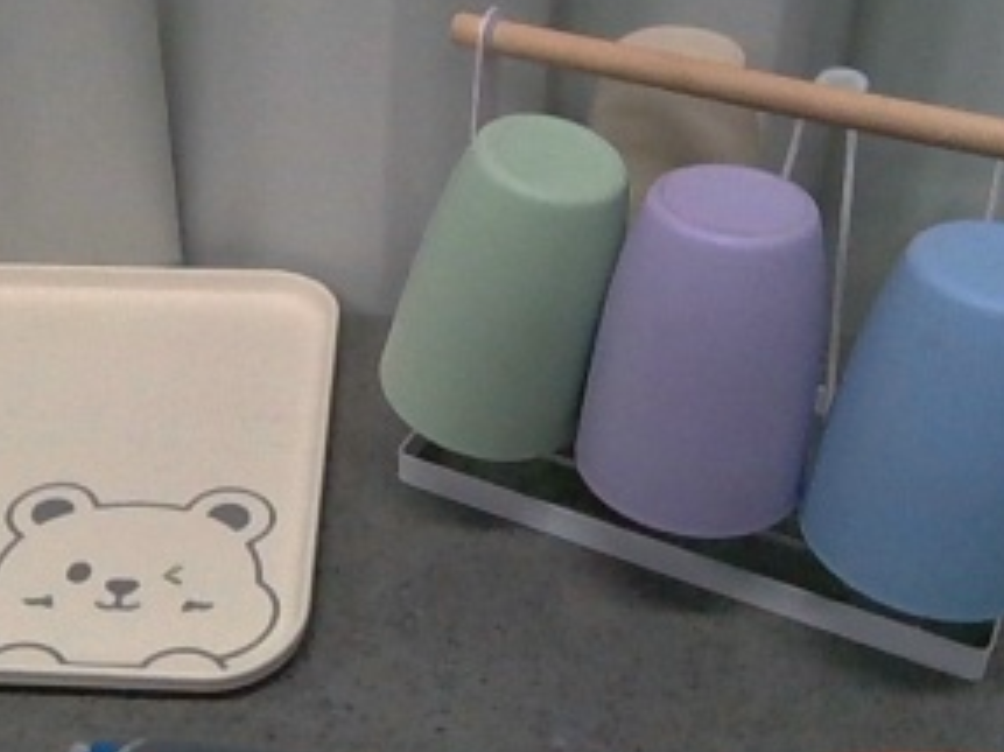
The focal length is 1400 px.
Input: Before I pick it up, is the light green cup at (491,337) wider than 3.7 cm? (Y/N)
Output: Y.
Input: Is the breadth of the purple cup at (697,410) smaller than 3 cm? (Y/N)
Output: N.
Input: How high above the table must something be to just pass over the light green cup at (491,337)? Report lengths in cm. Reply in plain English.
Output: It reaches 16.2 cm.
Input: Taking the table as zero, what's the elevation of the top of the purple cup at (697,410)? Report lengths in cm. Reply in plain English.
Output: Its top is 16.2 cm up.
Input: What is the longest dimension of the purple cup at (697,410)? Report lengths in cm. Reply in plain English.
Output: 12.2 cm end to end.
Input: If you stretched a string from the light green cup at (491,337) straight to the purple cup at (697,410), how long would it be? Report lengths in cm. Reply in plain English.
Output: Roughly 7.5 cm in a straight line.
